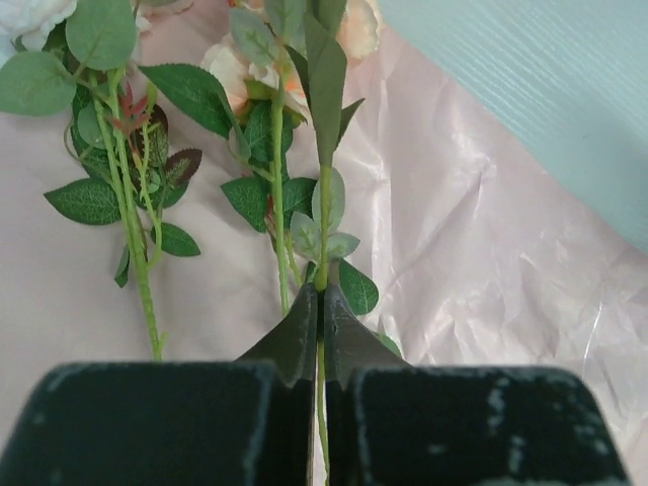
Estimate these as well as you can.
Could you estimate how far pixel (578, 223) is from the camera? Reply in plain English.
Looking through the camera, pixel (578, 223) is about 10.6in away.
Guess how far pixel (392, 252) is from the lens. Reply in plain English.
The photo places pixel (392, 252) at a depth of 10.2in.
how far away is pixel (84, 20) from the camera in this shot
Reply in plain English.
The range from the camera to pixel (84, 20) is 7.9in.
What distance is pixel (69, 226) from the camera at? Reply in plain English.
Pixel (69, 226) appears at a camera distance of 9.5in.
I'm trying to figure out how much farther back pixel (544, 103) is than pixel (238, 31). Any idea? Reply in plain English.
Pixel (544, 103) is more remote from the camera than pixel (238, 31) by 2.6in.
Work out how far pixel (405, 67) is from the camera's viewpoint. Reply in plain English.
The estimated depth of pixel (405, 67) from the camera is 9.9in.
What's the straight distance from pixel (84, 20) over to pixel (578, 223)? Reply in plain English.
The segment joining pixel (84, 20) and pixel (578, 223) has a length of 12.6in.
Any idea how far pixel (69, 226) is from pixel (405, 67)? Reply in plain English.
Pixel (69, 226) and pixel (405, 67) sit about 9.2in from each other.
